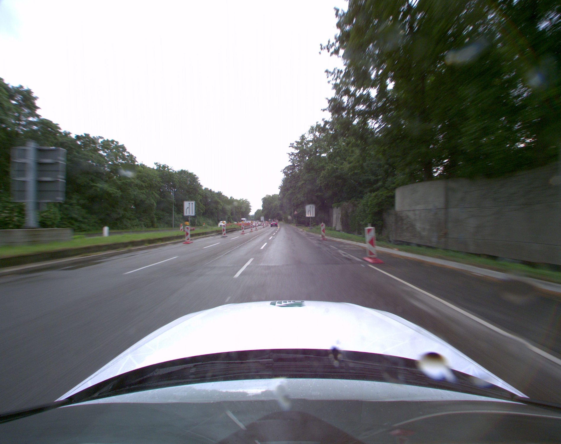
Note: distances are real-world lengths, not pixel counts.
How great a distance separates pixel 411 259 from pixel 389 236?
951cm

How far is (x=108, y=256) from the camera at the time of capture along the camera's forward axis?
9951 millimetres

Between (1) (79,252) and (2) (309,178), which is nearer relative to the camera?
(1) (79,252)

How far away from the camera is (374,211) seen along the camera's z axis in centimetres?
2049

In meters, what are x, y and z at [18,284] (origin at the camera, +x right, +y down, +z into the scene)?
(-7.01, 1.67, 5.53)

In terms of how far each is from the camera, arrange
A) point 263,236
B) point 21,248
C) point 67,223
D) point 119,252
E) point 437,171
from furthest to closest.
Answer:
point 67,223 → point 263,236 → point 437,171 → point 119,252 → point 21,248

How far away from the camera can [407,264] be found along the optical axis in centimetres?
706

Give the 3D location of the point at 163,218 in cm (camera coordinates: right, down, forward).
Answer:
(-2804, -44, 4869)

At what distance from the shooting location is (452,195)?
35.0 ft

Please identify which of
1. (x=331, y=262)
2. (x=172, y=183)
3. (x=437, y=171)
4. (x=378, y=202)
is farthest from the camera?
(x=172, y=183)

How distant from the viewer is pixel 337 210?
31162 mm

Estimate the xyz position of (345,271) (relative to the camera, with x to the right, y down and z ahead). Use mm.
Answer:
(1850, 1506, 6353)

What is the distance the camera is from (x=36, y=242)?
29.9 ft

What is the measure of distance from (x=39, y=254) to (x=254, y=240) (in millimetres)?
11174

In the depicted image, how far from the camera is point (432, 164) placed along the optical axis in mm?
14719

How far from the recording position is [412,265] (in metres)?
6.88

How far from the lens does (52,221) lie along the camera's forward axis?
25.0 meters

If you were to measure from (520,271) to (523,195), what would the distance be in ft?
19.3

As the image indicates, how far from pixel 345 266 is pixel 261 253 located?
13.9 feet

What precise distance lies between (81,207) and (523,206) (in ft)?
142

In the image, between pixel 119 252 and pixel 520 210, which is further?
pixel 119 252

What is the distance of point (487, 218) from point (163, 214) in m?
54.1
